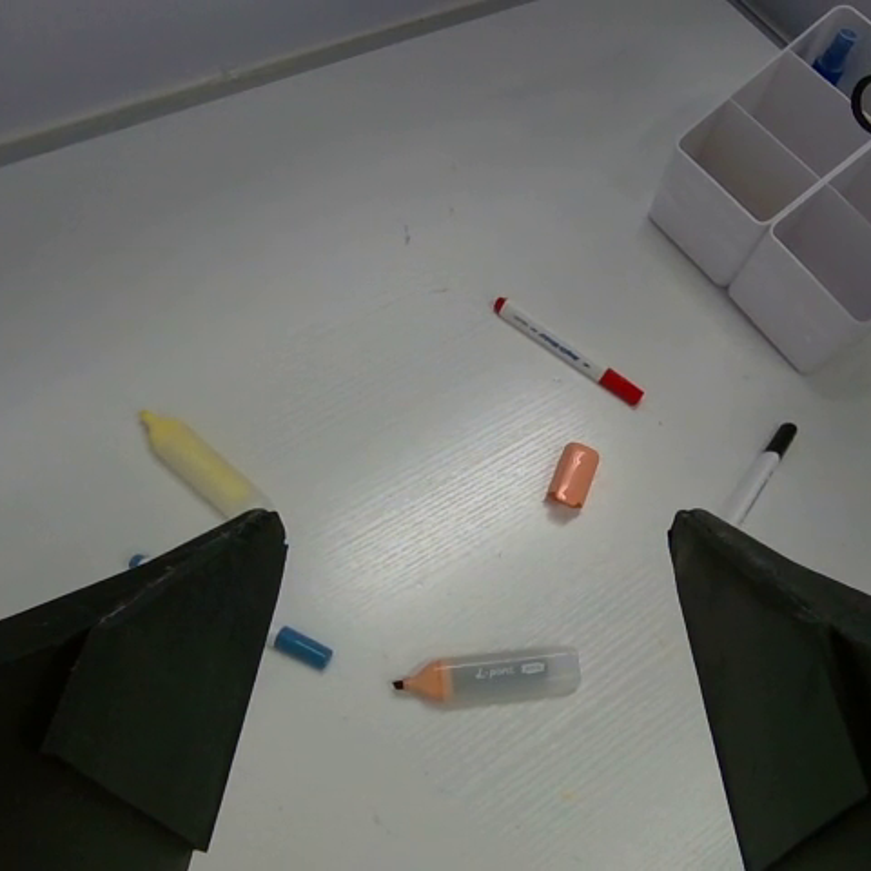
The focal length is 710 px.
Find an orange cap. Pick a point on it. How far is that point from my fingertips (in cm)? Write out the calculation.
Where the fingertips would meet: pixel (474, 523), depth ≈ 14.9 cm
Orange cap: pixel (576, 470), depth ≈ 44.4 cm
Forward = object depth − fingertip depth = 44.4 − 14.9 = 29.5 cm
Right of the fingertips ≈ 5.2 cm
Down from the fingertips ≈ -0.1 cm
Distance = √(forward² + right² + down²) = √(29.5² + 5.2² + (-0.1)²) = 30.0 cm
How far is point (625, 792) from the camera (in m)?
0.379
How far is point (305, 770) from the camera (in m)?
0.360
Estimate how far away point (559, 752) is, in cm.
38.3
